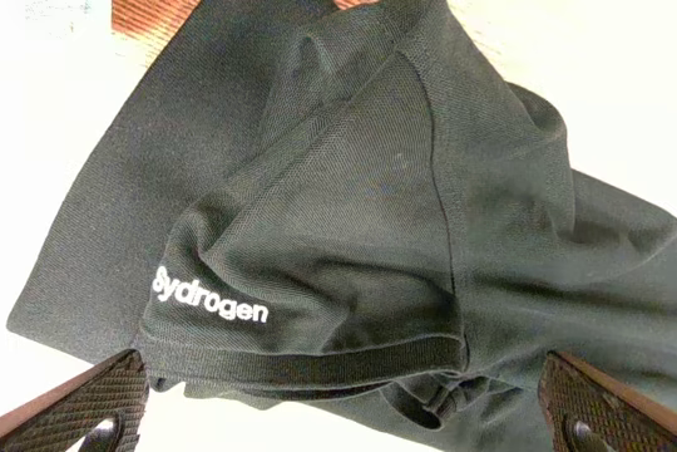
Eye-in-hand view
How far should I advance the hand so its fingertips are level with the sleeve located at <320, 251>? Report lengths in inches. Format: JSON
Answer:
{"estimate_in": 4}
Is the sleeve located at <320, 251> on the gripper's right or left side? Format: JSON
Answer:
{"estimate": "left"}
